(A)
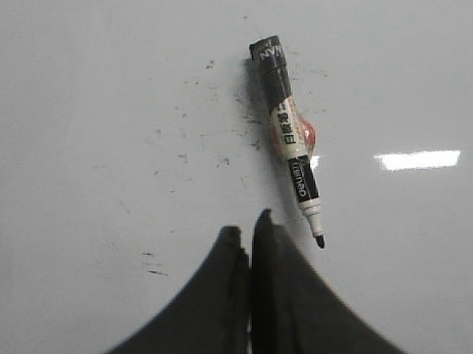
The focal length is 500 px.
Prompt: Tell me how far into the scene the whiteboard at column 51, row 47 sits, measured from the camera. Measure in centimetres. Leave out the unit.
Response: 35.3

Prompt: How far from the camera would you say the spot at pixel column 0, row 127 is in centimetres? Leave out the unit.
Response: 35.2

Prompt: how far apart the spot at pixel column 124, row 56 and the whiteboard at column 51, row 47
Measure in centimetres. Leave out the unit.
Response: 5.1

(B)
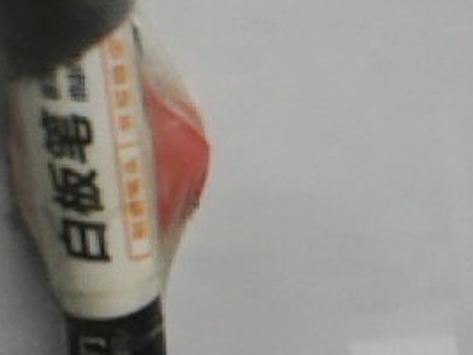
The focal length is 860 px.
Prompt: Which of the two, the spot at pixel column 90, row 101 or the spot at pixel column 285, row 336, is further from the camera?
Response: spot at pixel column 285, row 336

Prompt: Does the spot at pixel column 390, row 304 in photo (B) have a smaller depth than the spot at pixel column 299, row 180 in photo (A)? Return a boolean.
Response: true

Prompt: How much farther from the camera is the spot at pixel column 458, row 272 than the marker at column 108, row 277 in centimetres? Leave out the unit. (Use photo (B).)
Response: 4.4

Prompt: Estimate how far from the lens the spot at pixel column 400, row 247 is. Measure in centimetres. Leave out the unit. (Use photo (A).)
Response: 33.9

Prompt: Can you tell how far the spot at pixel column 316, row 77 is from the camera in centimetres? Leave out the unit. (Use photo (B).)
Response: 14.3

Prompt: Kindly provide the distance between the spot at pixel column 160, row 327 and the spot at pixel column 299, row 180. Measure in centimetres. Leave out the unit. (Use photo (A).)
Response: 24.4

